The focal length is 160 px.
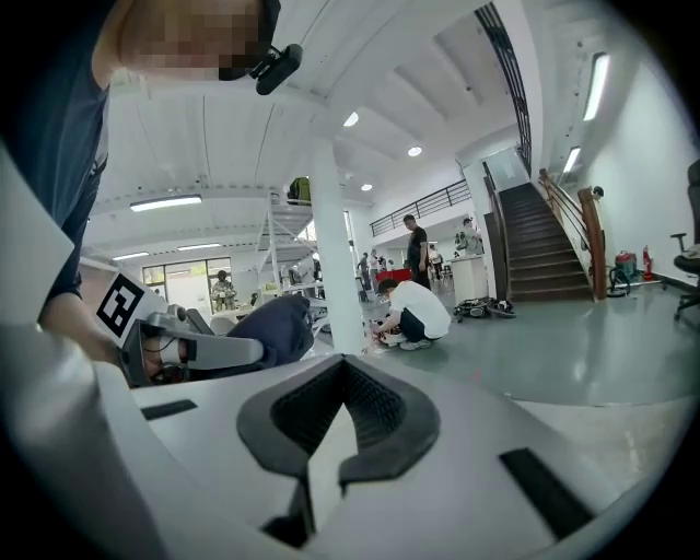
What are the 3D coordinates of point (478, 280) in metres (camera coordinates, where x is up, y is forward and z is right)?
(-0.074, 2.169, 1.989)

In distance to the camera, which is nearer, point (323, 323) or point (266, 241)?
point (323, 323)

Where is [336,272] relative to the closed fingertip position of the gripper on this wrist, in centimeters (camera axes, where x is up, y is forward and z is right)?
(8.0, 143.3, -11.2)

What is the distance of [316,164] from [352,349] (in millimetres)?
1914

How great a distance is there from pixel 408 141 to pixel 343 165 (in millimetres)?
2775

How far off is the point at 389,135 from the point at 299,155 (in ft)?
15.938

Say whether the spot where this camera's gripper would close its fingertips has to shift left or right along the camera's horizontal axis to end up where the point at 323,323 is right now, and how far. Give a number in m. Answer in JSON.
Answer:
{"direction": "left", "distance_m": 0.262}

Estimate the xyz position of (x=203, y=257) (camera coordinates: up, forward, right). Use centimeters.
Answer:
(64.5, 476.0, -515.0)

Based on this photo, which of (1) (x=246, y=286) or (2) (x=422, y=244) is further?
(1) (x=246, y=286)

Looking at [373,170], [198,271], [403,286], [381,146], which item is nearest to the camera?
[403,286]

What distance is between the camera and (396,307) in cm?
137.7

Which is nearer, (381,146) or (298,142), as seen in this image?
(298,142)

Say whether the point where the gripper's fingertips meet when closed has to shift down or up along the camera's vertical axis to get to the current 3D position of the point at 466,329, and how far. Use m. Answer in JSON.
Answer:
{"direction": "down", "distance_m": 0.516}

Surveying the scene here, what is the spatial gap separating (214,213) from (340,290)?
355.6 centimetres

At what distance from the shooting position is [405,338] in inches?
56.56

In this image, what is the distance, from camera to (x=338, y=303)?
1.538 meters

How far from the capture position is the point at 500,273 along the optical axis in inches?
71.61

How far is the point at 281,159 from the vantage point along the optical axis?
204.2 cm

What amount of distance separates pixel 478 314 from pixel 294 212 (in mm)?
2496

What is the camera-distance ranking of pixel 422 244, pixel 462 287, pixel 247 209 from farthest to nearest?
1. pixel 247 209
2. pixel 422 244
3. pixel 462 287

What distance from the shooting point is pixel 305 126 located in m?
1.559

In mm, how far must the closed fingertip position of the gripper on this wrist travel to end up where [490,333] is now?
1861

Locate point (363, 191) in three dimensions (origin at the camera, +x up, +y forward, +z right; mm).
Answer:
(4384, 8100, 762)

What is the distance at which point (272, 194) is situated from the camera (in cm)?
150.7

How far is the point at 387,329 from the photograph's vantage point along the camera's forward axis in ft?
4.647

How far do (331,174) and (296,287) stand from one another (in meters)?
1.228

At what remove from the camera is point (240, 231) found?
159.09 inches
